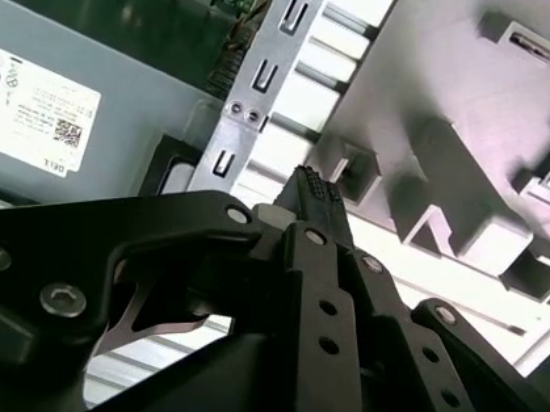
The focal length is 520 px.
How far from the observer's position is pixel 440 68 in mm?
348

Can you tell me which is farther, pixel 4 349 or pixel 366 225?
pixel 366 225

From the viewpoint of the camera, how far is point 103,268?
0.273 feet

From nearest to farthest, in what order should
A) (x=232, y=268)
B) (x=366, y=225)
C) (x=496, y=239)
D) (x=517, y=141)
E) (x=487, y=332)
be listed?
(x=232, y=268) → (x=496, y=239) → (x=517, y=141) → (x=366, y=225) → (x=487, y=332)

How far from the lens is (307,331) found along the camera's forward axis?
85mm

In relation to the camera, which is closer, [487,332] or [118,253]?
[118,253]

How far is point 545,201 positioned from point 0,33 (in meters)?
0.363

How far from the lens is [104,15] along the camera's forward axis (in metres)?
0.225

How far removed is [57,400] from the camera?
0.236 ft

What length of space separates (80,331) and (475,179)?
0.252m

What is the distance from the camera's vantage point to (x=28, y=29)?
19.3 cm

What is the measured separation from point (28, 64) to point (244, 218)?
0.428 ft

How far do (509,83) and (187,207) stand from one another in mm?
307

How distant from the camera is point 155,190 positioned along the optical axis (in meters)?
0.211

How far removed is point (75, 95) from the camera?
204 mm

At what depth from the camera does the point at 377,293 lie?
0.379 feet

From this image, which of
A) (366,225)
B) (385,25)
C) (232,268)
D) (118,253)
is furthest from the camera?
(366,225)

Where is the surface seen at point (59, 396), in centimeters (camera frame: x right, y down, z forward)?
(-3.1, 2.8, 7.3)

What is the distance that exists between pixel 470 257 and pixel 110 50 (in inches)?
7.30

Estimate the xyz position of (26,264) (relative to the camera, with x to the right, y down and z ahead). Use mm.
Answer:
(-37, 9, 77)

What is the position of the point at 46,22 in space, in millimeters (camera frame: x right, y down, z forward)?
(-84, -67, 192)

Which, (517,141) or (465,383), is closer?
(465,383)

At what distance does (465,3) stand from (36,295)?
0.327 meters
